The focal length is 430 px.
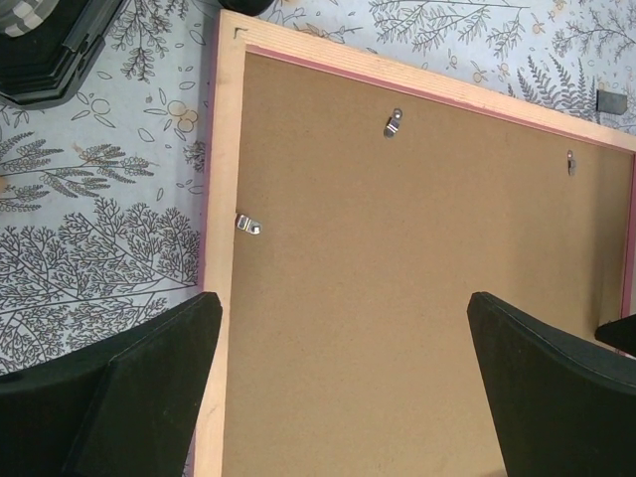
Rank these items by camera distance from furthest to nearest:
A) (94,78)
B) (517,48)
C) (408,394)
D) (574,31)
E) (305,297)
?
1. (574,31)
2. (517,48)
3. (408,394)
4. (305,297)
5. (94,78)

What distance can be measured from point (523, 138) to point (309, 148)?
19.8cm

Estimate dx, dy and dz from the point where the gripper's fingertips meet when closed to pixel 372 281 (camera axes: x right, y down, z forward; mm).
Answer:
(27, 9, 140)

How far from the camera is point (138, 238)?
0.237 m

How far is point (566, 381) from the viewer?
79mm

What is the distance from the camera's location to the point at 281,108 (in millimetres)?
257

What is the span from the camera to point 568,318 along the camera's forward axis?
1.266 ft

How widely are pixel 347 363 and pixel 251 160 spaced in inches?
5.68

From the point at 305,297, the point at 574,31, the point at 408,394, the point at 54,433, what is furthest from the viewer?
the point at 574,31

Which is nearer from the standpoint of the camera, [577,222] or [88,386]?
[88,386]

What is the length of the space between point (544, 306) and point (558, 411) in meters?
0.328

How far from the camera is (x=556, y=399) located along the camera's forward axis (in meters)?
0.083

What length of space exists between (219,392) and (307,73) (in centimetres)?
19.4

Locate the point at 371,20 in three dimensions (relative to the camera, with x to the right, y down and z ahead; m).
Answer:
(0.037, -0.149, 0.291)

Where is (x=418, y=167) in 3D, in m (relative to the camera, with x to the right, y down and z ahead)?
(0.073, -0.051, 0.302)

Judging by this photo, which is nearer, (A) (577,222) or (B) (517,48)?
(B) (517,48)

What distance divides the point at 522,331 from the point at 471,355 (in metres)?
0.254

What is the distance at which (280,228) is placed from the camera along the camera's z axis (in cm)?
25.9

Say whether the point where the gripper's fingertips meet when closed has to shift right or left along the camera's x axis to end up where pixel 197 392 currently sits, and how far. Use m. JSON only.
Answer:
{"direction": "left", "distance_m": 0.045}

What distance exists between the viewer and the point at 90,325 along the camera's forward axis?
23.0cm

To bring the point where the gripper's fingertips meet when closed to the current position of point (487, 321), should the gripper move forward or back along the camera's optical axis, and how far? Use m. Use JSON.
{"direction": "back", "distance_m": 0.023}

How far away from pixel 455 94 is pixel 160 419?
0.285m

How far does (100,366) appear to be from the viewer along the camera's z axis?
84 millimetres

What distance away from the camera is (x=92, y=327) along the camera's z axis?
0.230m

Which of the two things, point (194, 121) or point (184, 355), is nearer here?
point (184, 355)

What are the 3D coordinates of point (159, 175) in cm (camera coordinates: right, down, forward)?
(-8.6, -3.4, 24.0)

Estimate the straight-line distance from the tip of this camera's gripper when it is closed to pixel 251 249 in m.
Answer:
0.115
